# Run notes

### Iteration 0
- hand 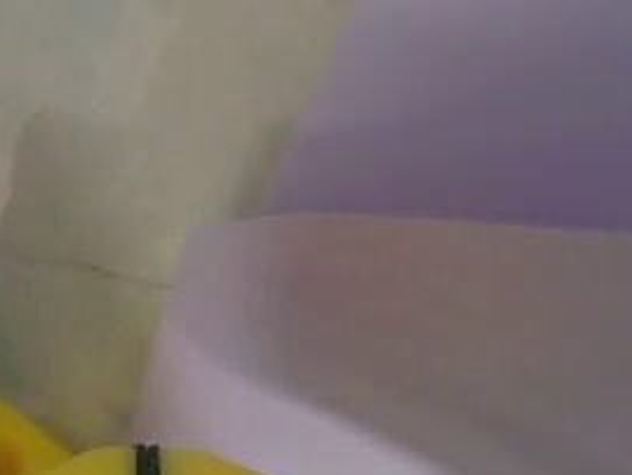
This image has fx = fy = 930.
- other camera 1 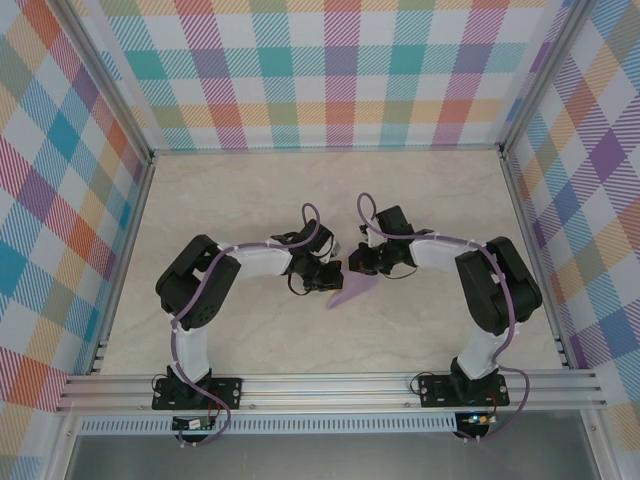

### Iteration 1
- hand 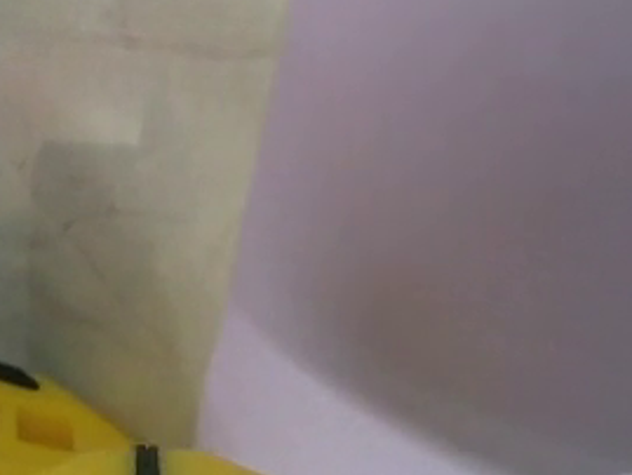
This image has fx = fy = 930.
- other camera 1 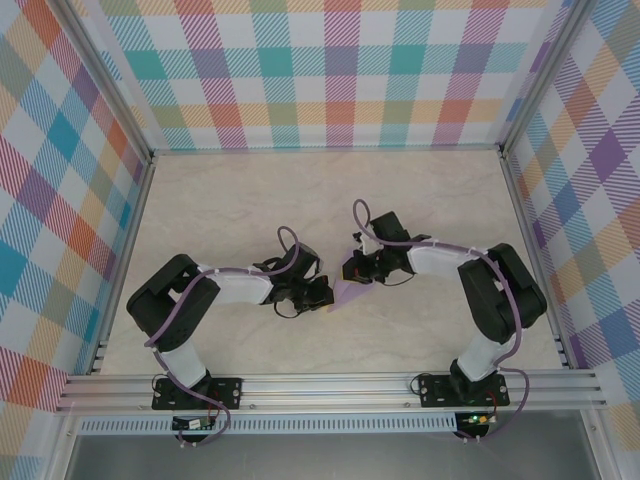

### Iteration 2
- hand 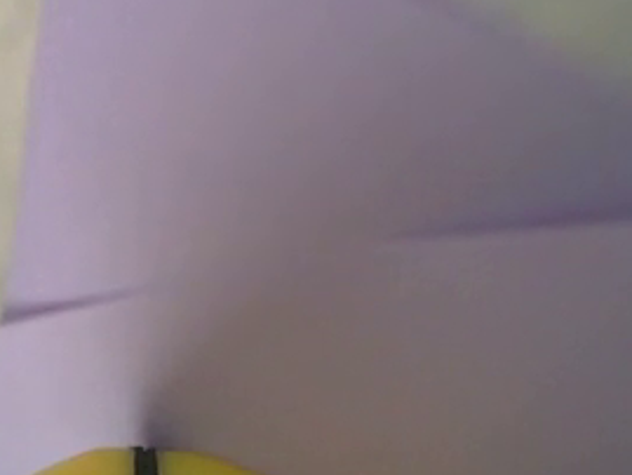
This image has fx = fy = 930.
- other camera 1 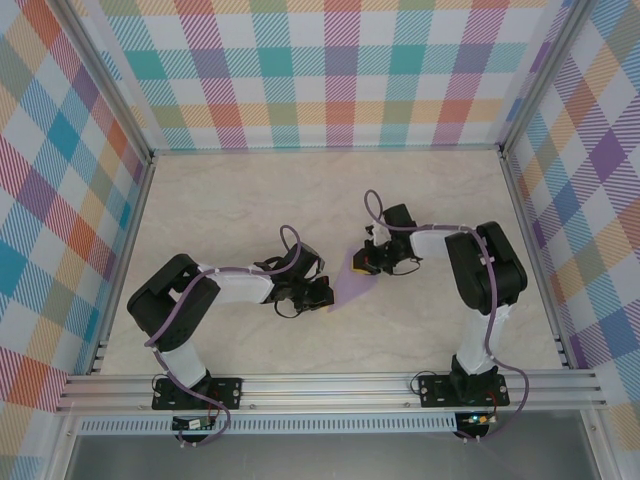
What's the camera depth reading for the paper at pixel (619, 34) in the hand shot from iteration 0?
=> 9.0 centimeters.
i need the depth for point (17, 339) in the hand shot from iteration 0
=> 15.0 centimeters.
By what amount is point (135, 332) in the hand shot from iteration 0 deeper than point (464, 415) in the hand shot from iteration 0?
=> 2.5 centimeters.
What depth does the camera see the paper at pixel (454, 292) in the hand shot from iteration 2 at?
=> 6.5 centimeters.
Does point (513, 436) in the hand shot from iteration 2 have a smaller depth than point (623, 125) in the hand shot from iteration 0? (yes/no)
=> Yes.
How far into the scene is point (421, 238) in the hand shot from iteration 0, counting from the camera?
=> 10.6 centimeters.
